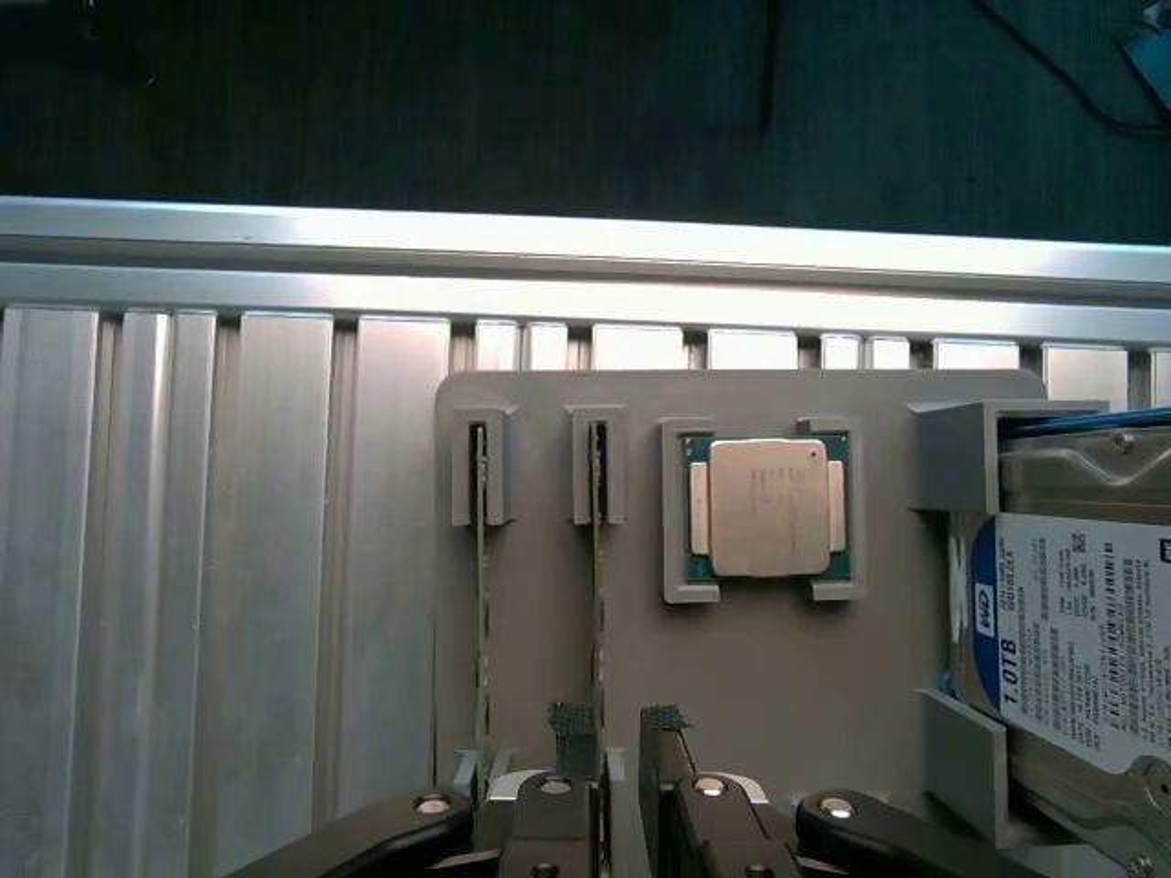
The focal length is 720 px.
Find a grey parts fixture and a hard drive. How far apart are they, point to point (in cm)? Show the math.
Grey parts fixture: pixel (769, 675), depth ≈ 23.6 cm
Hard drive: pixel (1078, 642), depth ≈ 17.5 cm
Difference in the image plane ≈ 6.6 cm
Depth difference = 23.6 - 17.5 = 6.1 cm
Total distance = √(difference in the image plane² + depth difference²) = √(6.6² + 6.1²) = 9.0 cm
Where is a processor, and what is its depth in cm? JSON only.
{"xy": [773, 507], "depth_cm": 22.5}
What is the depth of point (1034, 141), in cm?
116.6
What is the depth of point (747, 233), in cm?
25.3
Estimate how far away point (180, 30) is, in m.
1.096
